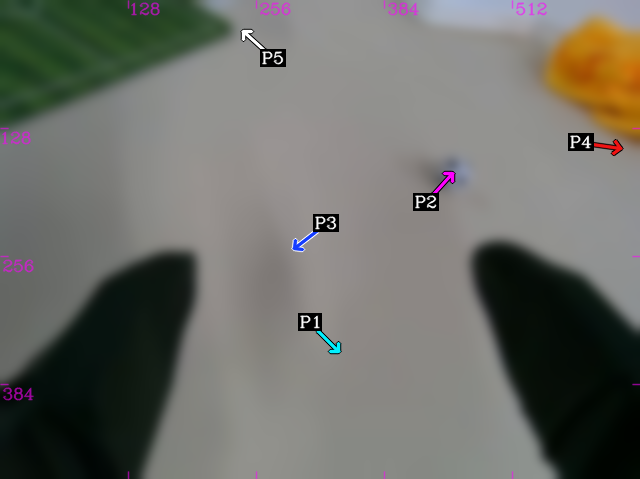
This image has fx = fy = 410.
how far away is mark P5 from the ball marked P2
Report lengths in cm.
22.8 cm.
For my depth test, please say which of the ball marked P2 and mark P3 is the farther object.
The ball marked P2.
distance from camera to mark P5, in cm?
36.1 cm.
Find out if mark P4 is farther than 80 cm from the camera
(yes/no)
No.
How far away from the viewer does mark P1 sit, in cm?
18.0 cm.
